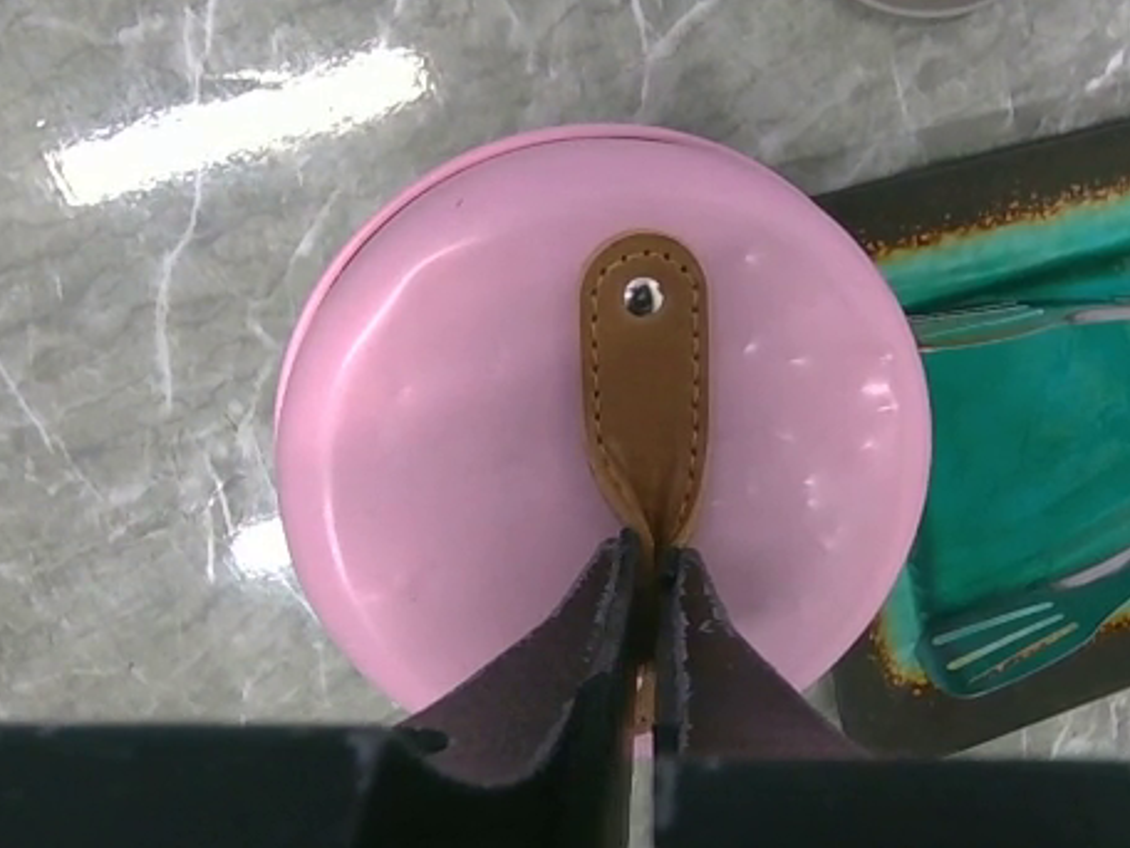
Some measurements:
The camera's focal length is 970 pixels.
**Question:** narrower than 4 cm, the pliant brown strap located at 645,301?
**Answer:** yes

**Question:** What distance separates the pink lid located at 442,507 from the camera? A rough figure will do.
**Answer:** 15 cm

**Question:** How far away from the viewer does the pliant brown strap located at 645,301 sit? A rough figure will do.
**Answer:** 14 cm

